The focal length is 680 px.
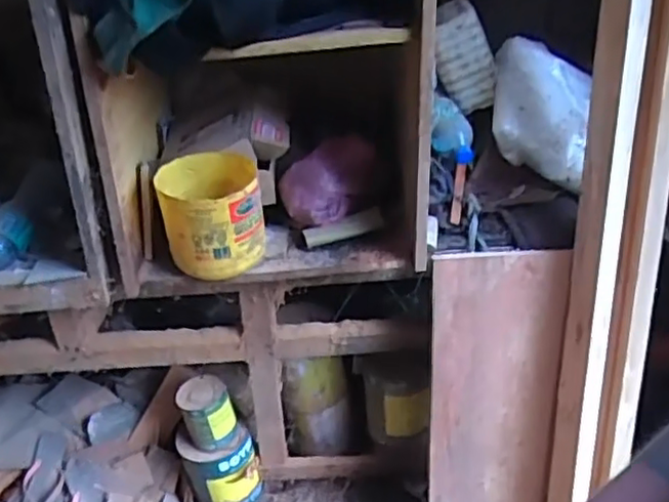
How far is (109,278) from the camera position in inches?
44.34

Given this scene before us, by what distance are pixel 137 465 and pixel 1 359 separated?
0.405 meters

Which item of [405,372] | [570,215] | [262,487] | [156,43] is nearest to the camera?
[156,43]

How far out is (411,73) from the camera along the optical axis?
3.439 feet

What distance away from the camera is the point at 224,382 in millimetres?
1556

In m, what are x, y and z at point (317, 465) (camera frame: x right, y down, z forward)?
(-0.040, 0.503, 1.582)

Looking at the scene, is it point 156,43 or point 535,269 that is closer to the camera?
point 156,43

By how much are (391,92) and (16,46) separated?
2.233 feet

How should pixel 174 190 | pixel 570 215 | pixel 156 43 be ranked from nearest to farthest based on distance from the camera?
pixel 156 43 < pixel 174 190 < pixel 570 215

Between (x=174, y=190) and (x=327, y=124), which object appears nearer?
(x=174, y=190)

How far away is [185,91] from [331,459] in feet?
2.881

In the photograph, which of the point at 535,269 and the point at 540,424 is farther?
the point at 540,424

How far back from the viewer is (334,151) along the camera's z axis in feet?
3.865

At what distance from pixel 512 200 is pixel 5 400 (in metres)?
1.358

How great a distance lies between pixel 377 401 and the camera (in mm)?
1623

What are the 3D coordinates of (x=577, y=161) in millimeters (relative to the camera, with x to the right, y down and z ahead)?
(473, -174, 1332)

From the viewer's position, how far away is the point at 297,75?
106.6 centimetres

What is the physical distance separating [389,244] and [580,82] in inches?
22.39

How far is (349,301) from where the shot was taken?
1329 mm

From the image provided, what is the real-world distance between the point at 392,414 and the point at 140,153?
2.529 ft

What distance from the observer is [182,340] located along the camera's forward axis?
137.0cm

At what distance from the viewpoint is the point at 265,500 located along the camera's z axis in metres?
1.622

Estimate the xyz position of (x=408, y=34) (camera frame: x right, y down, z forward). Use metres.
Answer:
(0.104, -0.303, 0.964)
